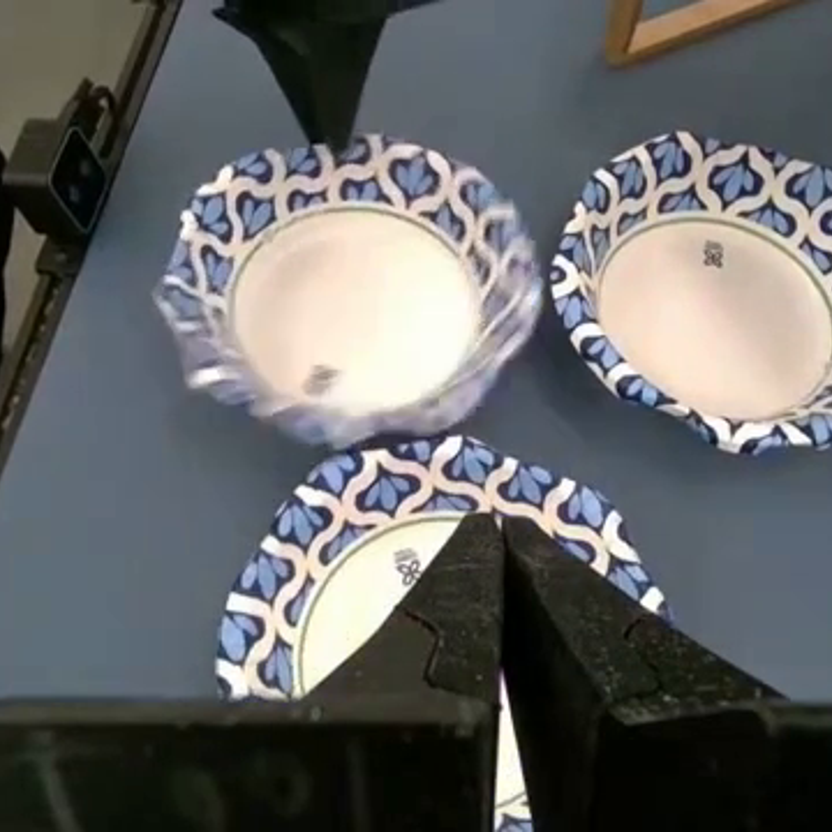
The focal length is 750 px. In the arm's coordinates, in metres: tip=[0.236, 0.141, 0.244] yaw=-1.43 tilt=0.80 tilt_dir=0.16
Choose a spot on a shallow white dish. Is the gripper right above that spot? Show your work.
Shallow white dish: at (345, 296)
Spot straight below the gripper: (470, 687)
Offset right in the image ≈ -0.060 m
Offset up in the image ≈ 0.185 m
Image right, in the arm's axes = (cos(yaw), sin(yaw)) = (cos(-1.43), sin(-1.43)) = (0.140, -0.990)
Image up, in the arm's axes = (-sin(yaw), cos(yaw)) = (0.990, 0.140)
Move = offset right × image right + offset up × image up = -0.060 × (0.140, -0.990) + 0.185 × (0.990, 0.140) = (0.175, 0.085) m
Target = tip + move = (0.236, 0.141) + (0.175, 0.085) = (0.411, 0.226) m
Length of the move = √(0.175² + 0.085²) = 0.195 m
Lined up (within 0.02 m)? 0.195 ≥ 0.02, so no
